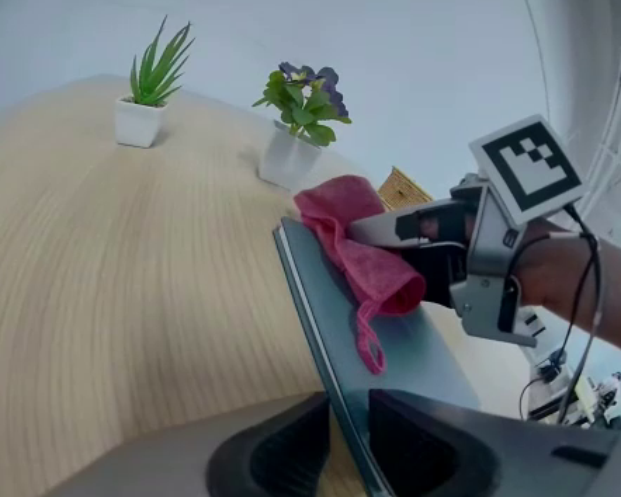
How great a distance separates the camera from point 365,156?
0.98 m

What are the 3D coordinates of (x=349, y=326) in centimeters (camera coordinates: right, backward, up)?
(2.7, -14.1, -5.5)

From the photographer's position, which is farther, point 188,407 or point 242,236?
point 242,236

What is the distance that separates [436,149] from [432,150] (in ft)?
0.10

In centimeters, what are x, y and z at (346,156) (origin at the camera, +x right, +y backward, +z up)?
(15.5, -94.6, 42.8)

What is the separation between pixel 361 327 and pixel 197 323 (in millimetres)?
106

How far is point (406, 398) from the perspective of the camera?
0.08 m

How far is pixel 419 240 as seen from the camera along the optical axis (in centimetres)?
15.0

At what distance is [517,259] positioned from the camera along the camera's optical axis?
0.334ft

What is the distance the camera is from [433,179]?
3.898 ft

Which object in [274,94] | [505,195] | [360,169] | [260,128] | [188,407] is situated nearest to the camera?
[188,407]

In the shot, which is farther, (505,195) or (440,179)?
(440,179)

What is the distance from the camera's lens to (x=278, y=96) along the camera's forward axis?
0.681 feet

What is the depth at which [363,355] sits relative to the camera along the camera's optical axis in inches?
4.85

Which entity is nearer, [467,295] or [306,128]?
[467,295]

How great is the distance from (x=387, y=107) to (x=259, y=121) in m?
0.58

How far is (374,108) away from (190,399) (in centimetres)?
105.6

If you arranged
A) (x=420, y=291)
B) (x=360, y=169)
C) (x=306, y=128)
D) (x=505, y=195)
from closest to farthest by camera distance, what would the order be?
(x=505, y=195)
(x=420, y=291)
(x=306, y=128)
(x=360, y=169)

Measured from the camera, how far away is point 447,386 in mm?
133

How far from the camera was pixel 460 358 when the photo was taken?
0.19 m

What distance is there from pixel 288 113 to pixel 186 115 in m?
0.29

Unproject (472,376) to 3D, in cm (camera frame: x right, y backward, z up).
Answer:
(19.3, -17.8, -15.1)

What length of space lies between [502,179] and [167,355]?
208mm
